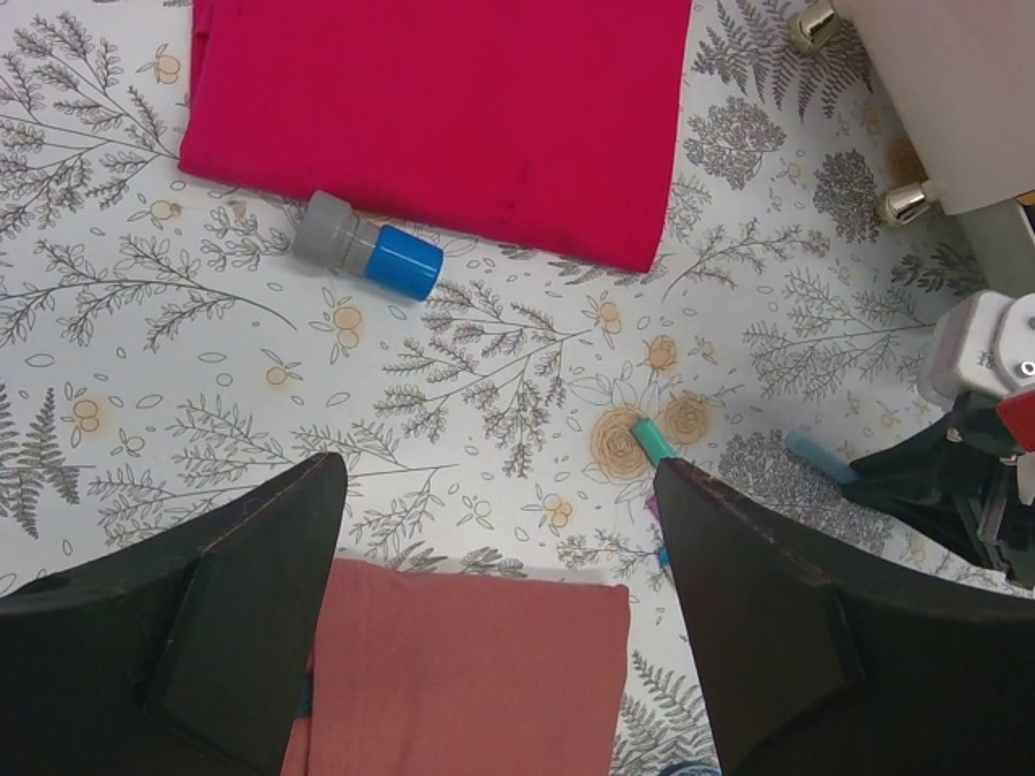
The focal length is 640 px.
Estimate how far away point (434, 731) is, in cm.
27.5
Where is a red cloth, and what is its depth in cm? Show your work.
Pixel: (515, 120)
Endpoints: (192, 83), (674, 136)
Size in pixels = sqrt((674 - 192)^2 + (136 - 83)^2) = 485 px
True size: about 24.2 cm
Depth = focal length * true size / size in pixels = 640 * 24.2 / 485 = 31.9 cm
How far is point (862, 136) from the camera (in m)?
0.414
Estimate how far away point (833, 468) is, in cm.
37.1
